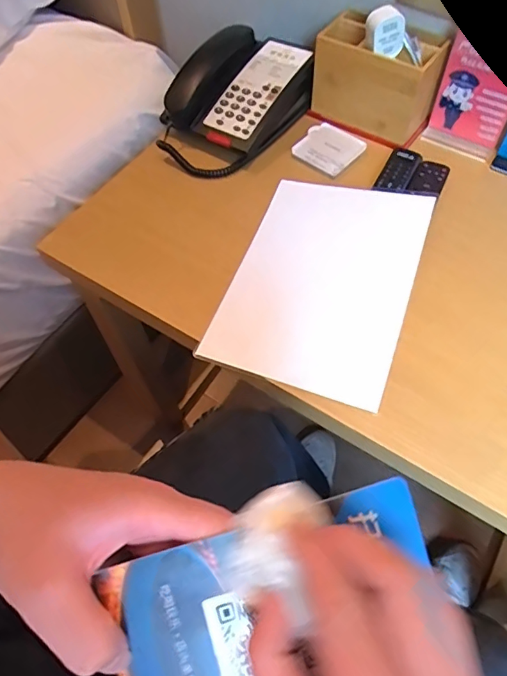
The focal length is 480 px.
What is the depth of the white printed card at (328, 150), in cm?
71.3
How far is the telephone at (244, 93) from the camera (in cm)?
72.5
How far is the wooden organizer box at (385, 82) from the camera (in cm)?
69.6
